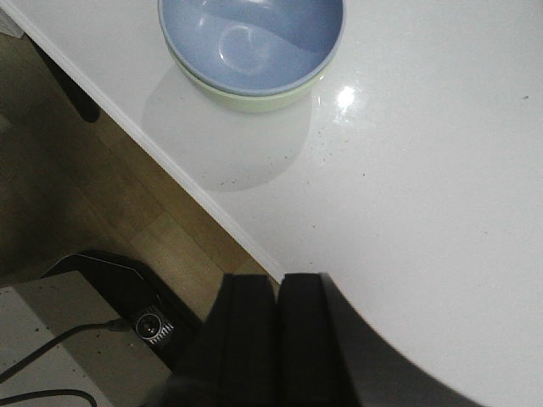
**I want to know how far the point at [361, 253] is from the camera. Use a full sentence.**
The photo places the point at [361, 253] at a depth of 325 mm.

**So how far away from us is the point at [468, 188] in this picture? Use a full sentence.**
The photo places the point at [468, 188] at a depth of 345 mm.

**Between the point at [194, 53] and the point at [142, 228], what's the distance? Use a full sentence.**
distance from the point at [194, 53] to the point at [142, 228] is roughly 857 mm

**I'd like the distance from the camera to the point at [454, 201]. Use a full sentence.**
The point at [454, 201] lies at roughly 341 mm from the camera.

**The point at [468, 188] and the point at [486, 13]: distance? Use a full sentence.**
The 3D distance between the point at [468, 188] and the point at [486, 13] comes to 183 mm.

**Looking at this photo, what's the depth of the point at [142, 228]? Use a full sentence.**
The point at [142, 228] has a depth from the camera of 1119 mm.

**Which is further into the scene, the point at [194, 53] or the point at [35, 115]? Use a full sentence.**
Looking at the point at [194, 53] and the point at [35, 115], the one further back is the point at [35, 115].

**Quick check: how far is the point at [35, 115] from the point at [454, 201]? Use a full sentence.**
The segment joining the point at [35, 115] and the point at [454, 201] has a length of 1227 mm.

